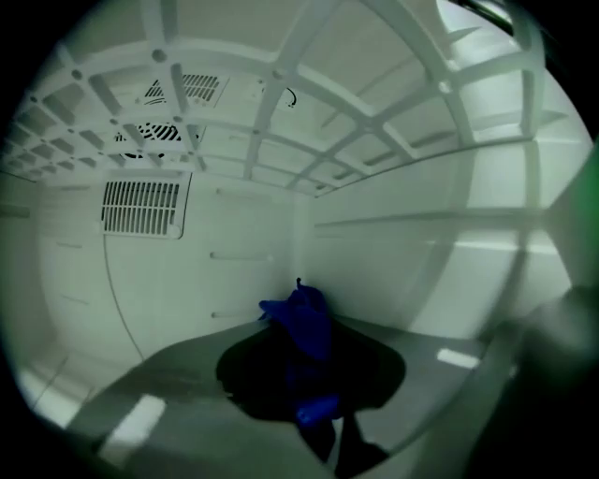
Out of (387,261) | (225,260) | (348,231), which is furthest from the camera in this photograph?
(225,260)

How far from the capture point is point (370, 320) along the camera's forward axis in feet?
0.254

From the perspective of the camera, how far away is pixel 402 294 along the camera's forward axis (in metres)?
0.061

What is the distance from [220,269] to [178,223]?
0.191 ft

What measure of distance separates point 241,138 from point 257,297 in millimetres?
162

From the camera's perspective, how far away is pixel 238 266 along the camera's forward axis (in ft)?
0.418

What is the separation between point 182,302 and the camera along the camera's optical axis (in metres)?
0.103

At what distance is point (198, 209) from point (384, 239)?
14.8 centimetres

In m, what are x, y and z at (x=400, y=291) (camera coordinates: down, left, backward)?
(0.025, -0.049, -0.062)

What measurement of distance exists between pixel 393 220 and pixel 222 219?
0.443 ft

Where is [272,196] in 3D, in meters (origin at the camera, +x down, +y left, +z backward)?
(-0.048, 0.033, -0.140)

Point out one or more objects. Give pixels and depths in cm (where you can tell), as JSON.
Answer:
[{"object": "back wall", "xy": [187, 282], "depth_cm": 10.6}, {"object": "crumpled blue cloth", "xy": [303, 323]}]

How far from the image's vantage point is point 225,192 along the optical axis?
11.9 centimetres

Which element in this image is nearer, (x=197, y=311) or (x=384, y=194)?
(x=384, y=194)

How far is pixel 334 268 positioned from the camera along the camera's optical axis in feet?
0.357

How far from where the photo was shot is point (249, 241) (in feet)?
0.431

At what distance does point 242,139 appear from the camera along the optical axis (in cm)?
11.5

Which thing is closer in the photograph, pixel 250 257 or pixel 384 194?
pixel 384 194
